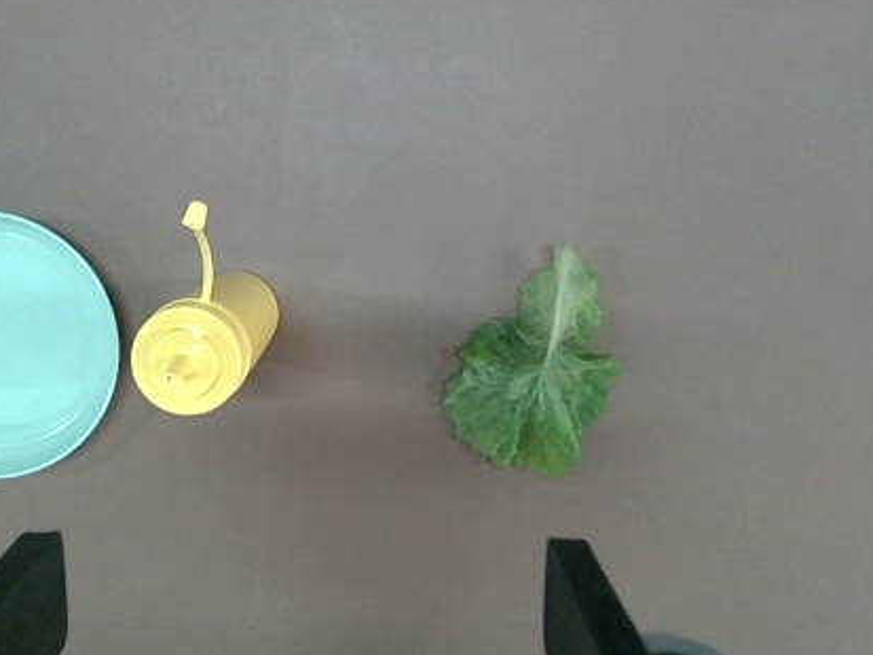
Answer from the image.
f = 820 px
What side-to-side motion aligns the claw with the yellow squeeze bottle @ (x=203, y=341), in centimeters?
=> left: 7.4
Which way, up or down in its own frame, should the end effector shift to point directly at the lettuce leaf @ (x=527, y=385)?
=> down
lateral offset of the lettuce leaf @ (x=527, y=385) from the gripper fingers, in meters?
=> right: 0.131
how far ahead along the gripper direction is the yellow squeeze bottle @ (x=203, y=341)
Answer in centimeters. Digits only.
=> 27.8
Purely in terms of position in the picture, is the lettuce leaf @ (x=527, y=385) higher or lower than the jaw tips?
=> higher
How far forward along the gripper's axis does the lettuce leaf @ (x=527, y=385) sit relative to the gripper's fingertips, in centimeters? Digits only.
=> 42.3
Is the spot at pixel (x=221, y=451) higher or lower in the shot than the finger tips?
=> higher
